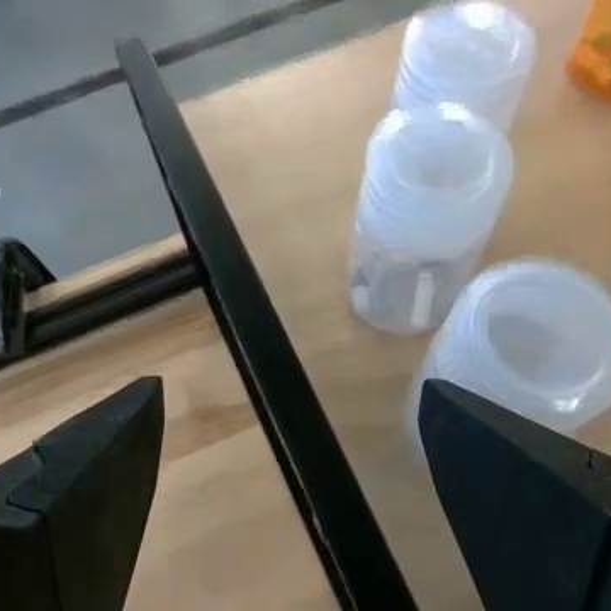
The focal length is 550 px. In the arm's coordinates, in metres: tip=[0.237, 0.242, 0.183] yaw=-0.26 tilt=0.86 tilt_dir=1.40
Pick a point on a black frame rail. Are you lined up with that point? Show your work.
Black frame rail: at (248, 340)
Spot straight below the gripper: (305, 427)
Gap right in the image ≈ -0.013 m
Gap up in the image ≈ 0.021 m
Image right, in the arm's axes = (cos(yaw), sin(yaw)) = (cos(-0.26), sin(-0.26)) = (0.966, -0.257)
Image up, in the arm's axes = (-sin(yaw), cos(yaw)) = (0.257, 0.966)
Move = gap right * image right + gap up * image up = -0.013 * (0.966, -0.257) + 0.021 * (0.257, 0.966) = (-0.007, 0.024) m
New position = tip + move = (0.237, 0.242) + (-0.007, 0.024) = (0.230, 0.266) m
Distance to move = sqrt((-0.007)^2 + 0.024^2) = 0.025 m
Lined up (within 0.02 m)? 0.025 >= 0.02, so no
